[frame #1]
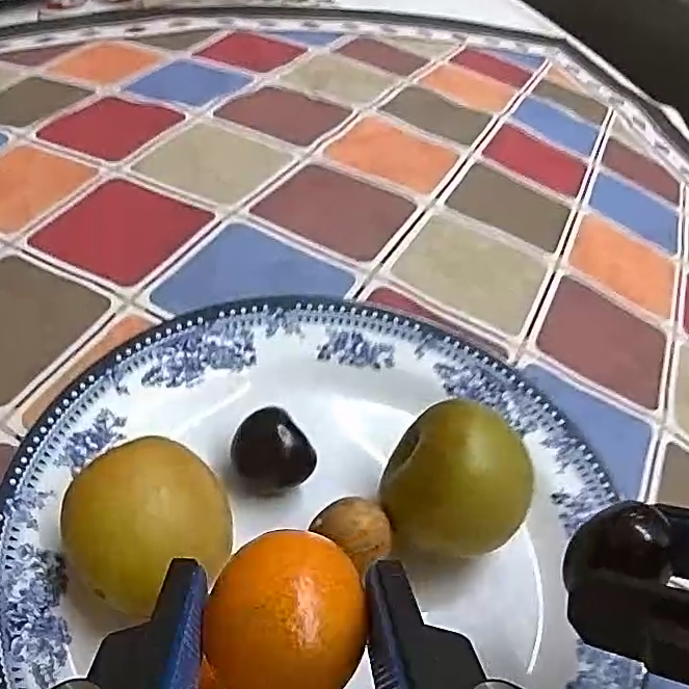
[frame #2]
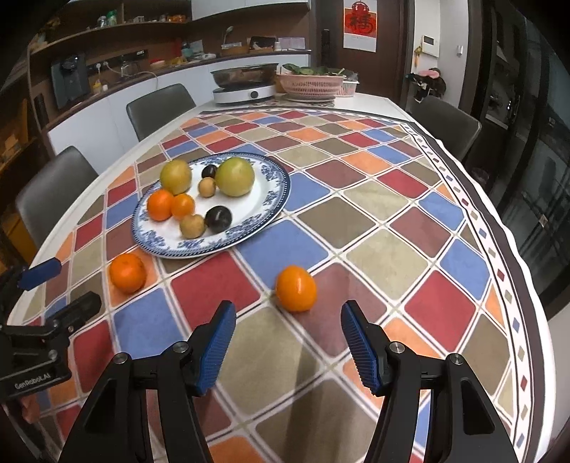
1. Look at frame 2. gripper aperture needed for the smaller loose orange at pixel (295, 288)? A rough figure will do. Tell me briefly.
The width of the smaller loose orange at pixel (295, 288) is 3 cm.
